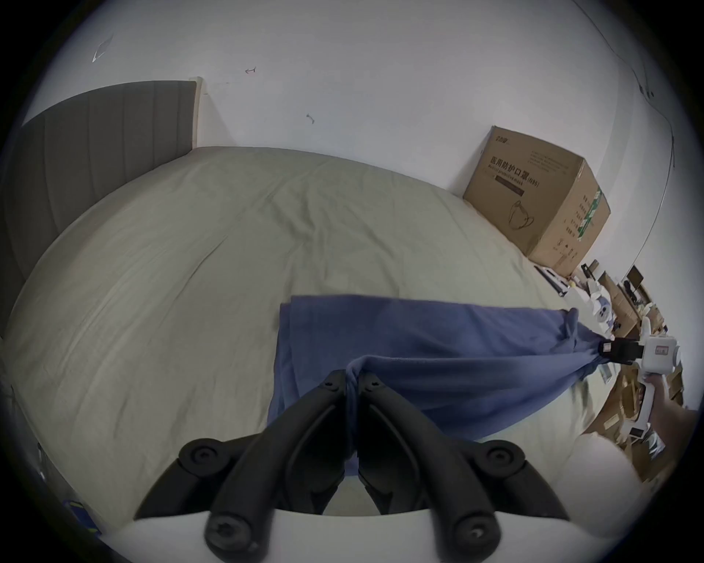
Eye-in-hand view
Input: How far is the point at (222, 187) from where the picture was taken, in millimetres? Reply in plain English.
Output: The point at (222, 187) has a depth from the camera of 378 mm.
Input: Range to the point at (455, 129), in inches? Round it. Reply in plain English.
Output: The range from the camera to the point at (455, 129) is 32 in.
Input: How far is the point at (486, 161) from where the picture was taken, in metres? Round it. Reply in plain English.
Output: In this image, the depth of the point at (486, 161) is roughly 0.86 m.
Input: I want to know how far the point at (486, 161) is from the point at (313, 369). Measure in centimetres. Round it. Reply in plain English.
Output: Taking depth into account, the point at (486, 161) and the point at (313, 369) are 127 cm apart.
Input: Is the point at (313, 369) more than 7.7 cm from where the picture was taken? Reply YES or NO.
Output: YES.
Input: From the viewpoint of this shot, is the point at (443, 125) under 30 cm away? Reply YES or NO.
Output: NO.
